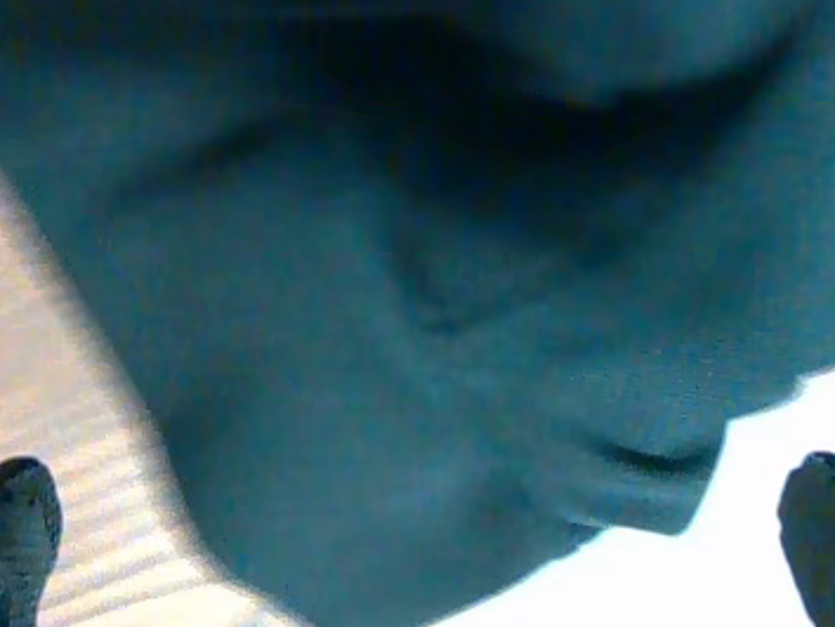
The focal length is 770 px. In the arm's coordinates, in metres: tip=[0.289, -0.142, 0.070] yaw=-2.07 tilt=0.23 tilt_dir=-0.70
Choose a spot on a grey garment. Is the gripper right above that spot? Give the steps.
Grey garment: at (454, 267)
Going straight down, the gripper lands at: (400, 299)
Gap right in the image ~ 0.011 m
Gap up in the image ~ 0.008 m
Image right, in the arm's axes = (cos(yaw), sin(yaw)) = (cos(-2.07), sin(-2.07)) = (-0.479, -0.878)
Image up, in the arm's axes = (-sin(yaw), cos(yaw)) = (0.878, -0.479)
Move = gap right * image right + gap up * image up = 0.011 * (-0.479, -0.878) + 0.008 * (0.878, -0.479) = (0.002, -0.013) m
Goal = tip + move = (0.289, -0.142) + (0.002, -0.013) = (0.291, -0.155) m
Length of the move = sqrt(0.002**2 + (-0.013)**2) = 0.013 m
Lined up (within 0.02 m)? 0.013 < 0.02, so yes
